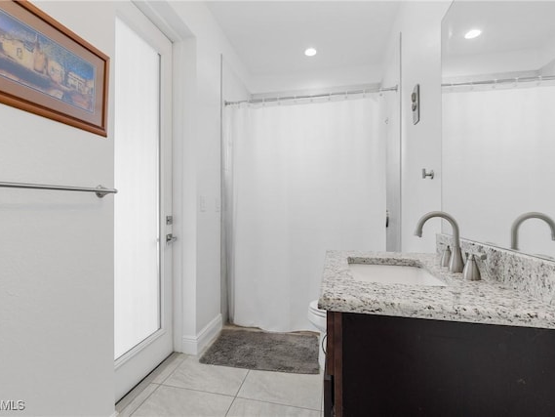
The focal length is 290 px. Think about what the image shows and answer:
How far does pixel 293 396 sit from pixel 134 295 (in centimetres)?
103

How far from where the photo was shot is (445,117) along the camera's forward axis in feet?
4.42

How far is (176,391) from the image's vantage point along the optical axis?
1.59m

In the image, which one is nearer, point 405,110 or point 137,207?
point 137,207

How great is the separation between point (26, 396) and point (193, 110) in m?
1.65

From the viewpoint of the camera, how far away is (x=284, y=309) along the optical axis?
7.95 ft

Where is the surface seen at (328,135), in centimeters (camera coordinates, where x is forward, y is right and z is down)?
(237, 40, -59)

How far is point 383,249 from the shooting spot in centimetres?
227

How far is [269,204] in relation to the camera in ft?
8.05

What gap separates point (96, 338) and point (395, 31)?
9.40 feet

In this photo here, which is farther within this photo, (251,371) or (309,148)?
(309,148)

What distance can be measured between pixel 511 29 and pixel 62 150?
5.13ft

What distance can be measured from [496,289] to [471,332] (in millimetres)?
237

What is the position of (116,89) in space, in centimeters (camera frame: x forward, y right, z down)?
(148, -83, -61)

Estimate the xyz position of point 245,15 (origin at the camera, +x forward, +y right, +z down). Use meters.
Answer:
(2.26, -0.25, -1.49)

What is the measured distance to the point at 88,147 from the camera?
1141 millimetres

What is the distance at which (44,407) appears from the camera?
98cm

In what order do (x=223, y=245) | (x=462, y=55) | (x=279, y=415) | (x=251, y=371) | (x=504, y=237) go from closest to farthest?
(x=504, y=237) < (x=462, y=55) < (x=279, y=415) < (x=251, y=371) < (x=223, y=245)

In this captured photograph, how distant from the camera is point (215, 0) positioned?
2.11 metres

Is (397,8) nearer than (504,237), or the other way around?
(504,237)

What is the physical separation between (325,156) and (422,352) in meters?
1.82

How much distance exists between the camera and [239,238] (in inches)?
98.4

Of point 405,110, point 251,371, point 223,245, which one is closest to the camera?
point 251,371
